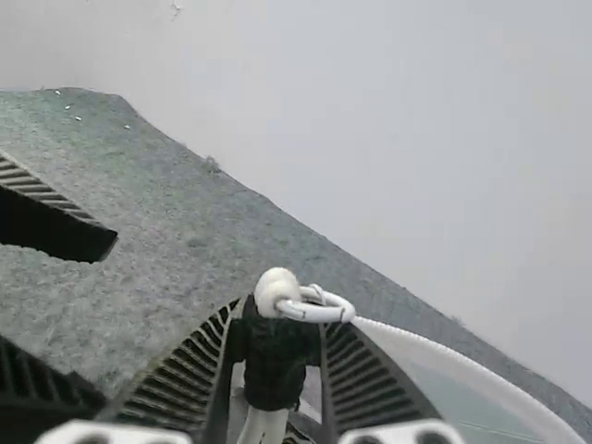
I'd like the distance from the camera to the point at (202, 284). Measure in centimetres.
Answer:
38.5 cm
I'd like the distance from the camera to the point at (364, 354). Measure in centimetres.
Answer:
10.0 cm
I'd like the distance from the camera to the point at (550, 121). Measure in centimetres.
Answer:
37.5 cm
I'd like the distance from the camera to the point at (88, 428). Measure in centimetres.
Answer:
7.2 cm
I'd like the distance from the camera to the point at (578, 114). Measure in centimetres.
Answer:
36.3 cm
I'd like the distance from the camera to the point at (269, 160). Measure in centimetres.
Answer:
52.7 cm
